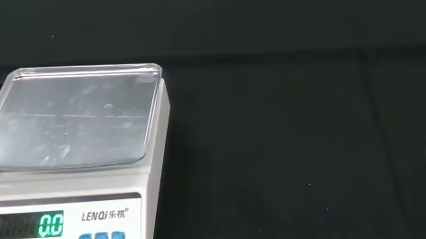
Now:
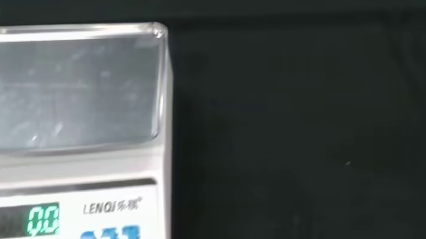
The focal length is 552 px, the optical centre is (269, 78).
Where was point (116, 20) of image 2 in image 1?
[127, 59]
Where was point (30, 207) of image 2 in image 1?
[41, 214]
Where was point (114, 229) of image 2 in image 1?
[105, 233]
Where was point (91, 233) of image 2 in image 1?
[87, 236]
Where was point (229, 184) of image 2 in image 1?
[207, 199]
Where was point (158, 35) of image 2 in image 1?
[154, 73]
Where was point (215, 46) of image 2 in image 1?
[209, 81]
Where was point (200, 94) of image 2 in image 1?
[191, 123]
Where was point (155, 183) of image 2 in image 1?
[140, 197]
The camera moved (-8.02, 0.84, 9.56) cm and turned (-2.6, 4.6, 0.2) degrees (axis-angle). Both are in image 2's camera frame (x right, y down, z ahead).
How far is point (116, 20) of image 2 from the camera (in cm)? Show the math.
In image 1: (127, 59)
Lens distortion: small
With the camera's turn undone = (127, 59) rotated by (2.6, -4.6, -0.2) degrees = (78, 34)
Shift in x = 78 − 116 = -38 px
Pixels from centre = 78 − 269 = -191 px
Depth = (focal length × move right − pixels from centre × move ahead) / shift = (552 × (-8.02) − (-191) × 9.56) / (-38) = (-4427.04 − (-1825.96)) / (-38) = -2601.08 / (-38) = 68.4 cm
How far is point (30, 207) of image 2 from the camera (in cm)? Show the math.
In image 1: (41, 214)
Lens distortion: small
With the camera's turn undone = (41, 214) rotated by (2.6, -4.6, -0.2) degrees = (-10, 193)
Shift in x = -10 − 30 = -40 px
Pixels from centre = -10 − 269 = -279 px
Depth = (focal length × move right − pixels from centre × move ahead) / shift = (552 × (-8.02) − (-279) × 9.56) / (-40) = (-4427.04 − (-2667.24)) / (-40) = -1759.8 / (-40) = 44.0 cm
